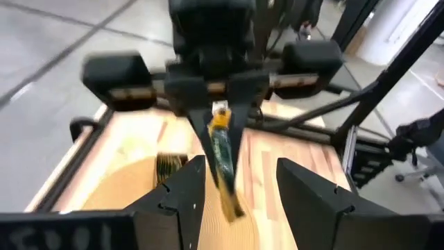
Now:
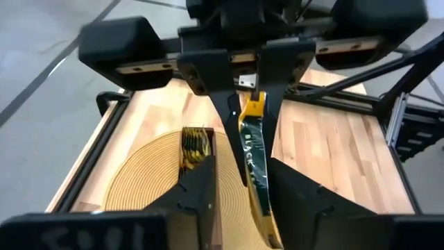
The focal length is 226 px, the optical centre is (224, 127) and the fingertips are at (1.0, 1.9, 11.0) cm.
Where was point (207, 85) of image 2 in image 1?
[187, 105]
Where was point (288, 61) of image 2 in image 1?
[249, 89]
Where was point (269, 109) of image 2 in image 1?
[235, 125]
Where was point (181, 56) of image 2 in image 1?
[168, 82]
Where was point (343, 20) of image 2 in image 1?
[288, 61]
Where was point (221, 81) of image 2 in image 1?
[199, 102]
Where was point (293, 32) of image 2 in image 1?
[253, 68]
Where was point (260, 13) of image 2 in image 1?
[228, 54]
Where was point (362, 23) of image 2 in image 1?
[300, 64]
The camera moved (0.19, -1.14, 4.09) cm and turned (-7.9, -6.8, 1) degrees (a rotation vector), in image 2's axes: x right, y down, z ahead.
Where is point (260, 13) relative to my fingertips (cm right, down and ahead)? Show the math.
In image 1: (228, 54)
Lens distortion: small
Corrected for the turn = (228, 54) rotated by (7.9, 6.8, -1) degrees = (254, 17)
Parallax in x = 254 - 260 = -6 px, too small to triangulate
Depth by eye ≈ 12.3 cm
Right of the camera = (x - centre x) · depth / focal length = (260 - 224) · 12.3 / 226 = 2.0 cm
Down from the camera = (y - centre y) · depth / focal length = (13 - 127) · 12.3 / 226 = -6.2 cm
From the fingertips = (right, down, depth) - fingertips = (2.0, -6.2, 12.3) - (1.0, 1.9, 11.0) = (1.0, -8.1, 1.3) cm
If I closed now, would that point be between the fingertips? no
